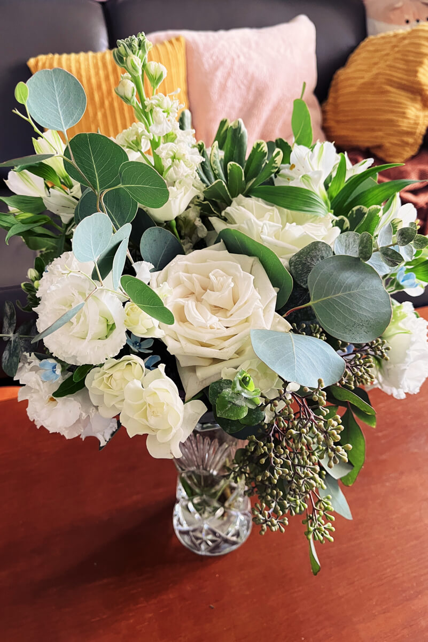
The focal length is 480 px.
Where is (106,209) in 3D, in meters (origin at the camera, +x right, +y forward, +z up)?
(-0.09, 0.39, 0.09)

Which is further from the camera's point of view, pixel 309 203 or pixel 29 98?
pixel 309 203

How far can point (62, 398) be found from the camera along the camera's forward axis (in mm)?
413

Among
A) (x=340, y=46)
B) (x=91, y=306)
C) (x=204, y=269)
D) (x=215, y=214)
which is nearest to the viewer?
(x=91, y=306)

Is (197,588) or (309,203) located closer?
(309,203)

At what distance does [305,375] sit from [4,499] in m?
0.53

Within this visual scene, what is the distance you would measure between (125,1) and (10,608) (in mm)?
1825

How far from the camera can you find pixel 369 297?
1.28ft

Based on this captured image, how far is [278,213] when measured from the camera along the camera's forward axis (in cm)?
46

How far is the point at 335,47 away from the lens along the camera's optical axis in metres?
1.79

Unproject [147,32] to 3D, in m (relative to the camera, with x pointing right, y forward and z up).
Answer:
(-0.22, 1.62, 0.97)

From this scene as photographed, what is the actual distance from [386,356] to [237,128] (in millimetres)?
275

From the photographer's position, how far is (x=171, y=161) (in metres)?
0.42

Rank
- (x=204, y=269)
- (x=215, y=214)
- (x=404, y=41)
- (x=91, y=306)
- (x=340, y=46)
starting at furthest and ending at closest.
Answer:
(x=340, y=46) > (x=404, y=41) > (x=215, y=214) > (x=204, y=269) > (x=91, y=306)

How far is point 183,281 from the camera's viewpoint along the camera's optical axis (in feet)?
1.34

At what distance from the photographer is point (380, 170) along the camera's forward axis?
0.48m

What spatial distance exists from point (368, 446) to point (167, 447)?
1.47 feet

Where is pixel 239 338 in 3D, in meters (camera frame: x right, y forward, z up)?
(0.02, 0.38, -0.01)

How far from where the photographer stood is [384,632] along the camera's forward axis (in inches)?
20.8

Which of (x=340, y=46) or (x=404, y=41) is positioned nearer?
(x=404, y=41)

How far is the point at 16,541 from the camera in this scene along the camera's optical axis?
2.05ft

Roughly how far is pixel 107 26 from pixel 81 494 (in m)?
1.64

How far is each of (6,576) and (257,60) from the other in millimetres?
1526
